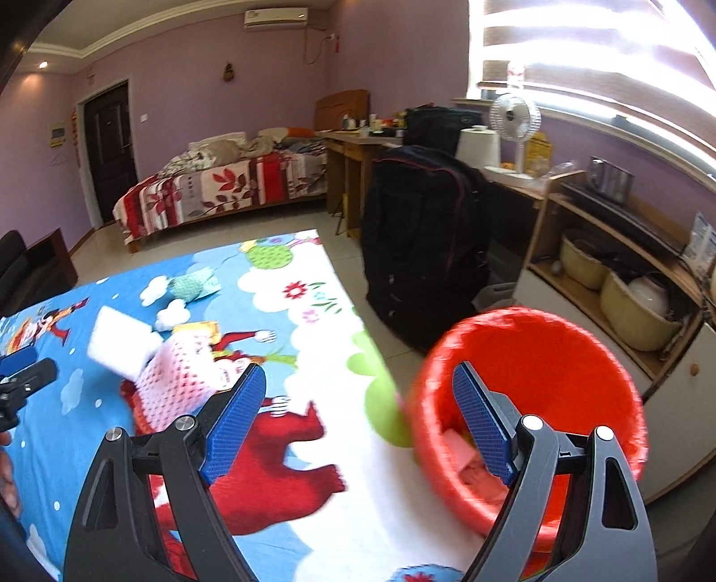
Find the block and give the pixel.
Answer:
[119, 343]

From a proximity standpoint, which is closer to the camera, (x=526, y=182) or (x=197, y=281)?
(x=197, y=281)

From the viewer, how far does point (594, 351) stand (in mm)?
238

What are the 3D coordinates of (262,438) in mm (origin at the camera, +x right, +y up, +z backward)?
(-87, -126, -210)

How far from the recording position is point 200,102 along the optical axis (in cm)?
234.0

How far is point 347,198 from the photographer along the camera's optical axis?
1748 mm

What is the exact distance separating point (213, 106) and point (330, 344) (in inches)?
144.28

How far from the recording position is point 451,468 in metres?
0.162

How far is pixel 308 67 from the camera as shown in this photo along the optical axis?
2.569m

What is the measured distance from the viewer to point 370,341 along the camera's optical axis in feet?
1.045

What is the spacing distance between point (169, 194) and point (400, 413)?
2.316m

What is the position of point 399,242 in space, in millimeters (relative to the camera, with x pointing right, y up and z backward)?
(130, 178, -912)

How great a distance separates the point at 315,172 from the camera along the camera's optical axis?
81.66 inches

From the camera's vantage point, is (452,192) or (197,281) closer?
(197,281)

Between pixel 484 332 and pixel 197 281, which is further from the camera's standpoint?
pixel 197 281

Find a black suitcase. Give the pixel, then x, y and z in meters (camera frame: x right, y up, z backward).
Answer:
[421,242], at (0.192, 0.169, -0.849)

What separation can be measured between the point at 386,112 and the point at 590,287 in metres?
1.801

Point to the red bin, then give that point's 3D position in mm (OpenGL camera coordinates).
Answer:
(555,358), at (250, -81, -283)

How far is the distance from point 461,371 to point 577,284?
719 millimetres

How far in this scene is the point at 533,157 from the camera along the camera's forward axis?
783 millimetres
